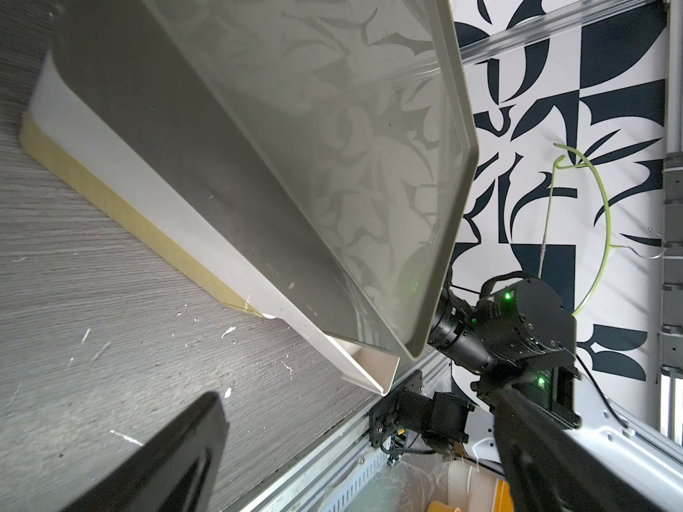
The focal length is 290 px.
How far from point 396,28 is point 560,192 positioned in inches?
27.20

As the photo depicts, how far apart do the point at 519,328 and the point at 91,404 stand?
33.3 centimetres

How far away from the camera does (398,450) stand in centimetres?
57.9

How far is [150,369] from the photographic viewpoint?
25.9 cm

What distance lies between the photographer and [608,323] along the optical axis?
1.983 feet

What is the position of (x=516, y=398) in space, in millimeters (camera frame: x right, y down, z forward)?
(53, 41, 86)

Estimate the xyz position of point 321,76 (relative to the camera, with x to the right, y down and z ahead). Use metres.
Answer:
(-0.008, -0.071, 0.118)

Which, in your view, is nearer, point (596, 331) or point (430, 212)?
point (430, 212)

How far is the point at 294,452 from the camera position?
393 millimetres

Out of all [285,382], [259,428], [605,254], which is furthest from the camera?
[605,254]

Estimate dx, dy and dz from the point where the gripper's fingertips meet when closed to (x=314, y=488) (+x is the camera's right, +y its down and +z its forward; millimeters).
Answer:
(-42, 262, 322)

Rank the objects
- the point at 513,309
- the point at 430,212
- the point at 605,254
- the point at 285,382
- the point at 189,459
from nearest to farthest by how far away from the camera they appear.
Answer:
the point at 189,459
the point at 430,212
the point at 513,309
the point at 285,382
the point at 605,254

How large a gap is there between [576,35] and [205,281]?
89.2 cm

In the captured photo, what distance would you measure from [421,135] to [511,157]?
2.205ft

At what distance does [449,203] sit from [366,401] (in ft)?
1.342

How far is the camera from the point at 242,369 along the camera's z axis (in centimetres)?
32.7

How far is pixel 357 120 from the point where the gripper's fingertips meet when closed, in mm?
115

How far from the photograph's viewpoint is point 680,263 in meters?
0.511

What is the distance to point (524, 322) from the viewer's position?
0.697 ft

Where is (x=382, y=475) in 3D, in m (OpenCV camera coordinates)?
(0.079, 0.392, 0.557)

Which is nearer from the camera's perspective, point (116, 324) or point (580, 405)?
point (116, 324)

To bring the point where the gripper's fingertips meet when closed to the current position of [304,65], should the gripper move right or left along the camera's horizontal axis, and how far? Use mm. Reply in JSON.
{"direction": "left", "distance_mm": 19}

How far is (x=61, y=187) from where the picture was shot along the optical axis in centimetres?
21.0

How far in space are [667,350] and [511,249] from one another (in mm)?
332

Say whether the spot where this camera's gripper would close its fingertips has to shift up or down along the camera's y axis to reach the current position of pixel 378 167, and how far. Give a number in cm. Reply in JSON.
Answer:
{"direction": "up", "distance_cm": 9.2}

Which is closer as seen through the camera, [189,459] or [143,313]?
[189,459]

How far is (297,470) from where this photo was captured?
15.59 inches
